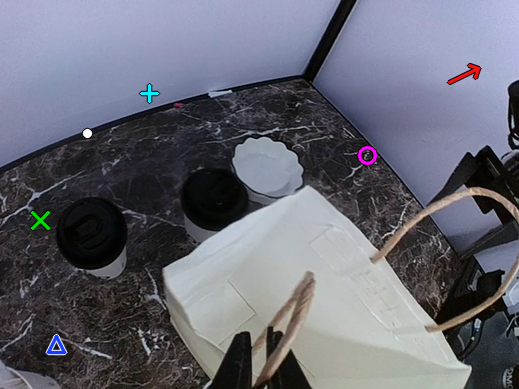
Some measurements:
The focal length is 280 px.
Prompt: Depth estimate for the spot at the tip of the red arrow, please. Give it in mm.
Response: 445 millimeters.

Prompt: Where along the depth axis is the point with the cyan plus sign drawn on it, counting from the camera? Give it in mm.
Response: 535 millimeters.

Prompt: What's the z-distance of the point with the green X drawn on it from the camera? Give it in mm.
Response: 363 millimeters.

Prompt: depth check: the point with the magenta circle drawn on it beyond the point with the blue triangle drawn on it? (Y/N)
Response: Y.

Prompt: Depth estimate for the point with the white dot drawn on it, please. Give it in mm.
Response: 471 millimeters.

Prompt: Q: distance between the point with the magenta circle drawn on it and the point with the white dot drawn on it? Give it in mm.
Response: 648 millimeters.

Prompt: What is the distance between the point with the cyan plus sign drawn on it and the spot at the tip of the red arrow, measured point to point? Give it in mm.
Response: 745 millimeters.

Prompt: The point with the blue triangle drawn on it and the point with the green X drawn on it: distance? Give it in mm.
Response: 199 millimeters.

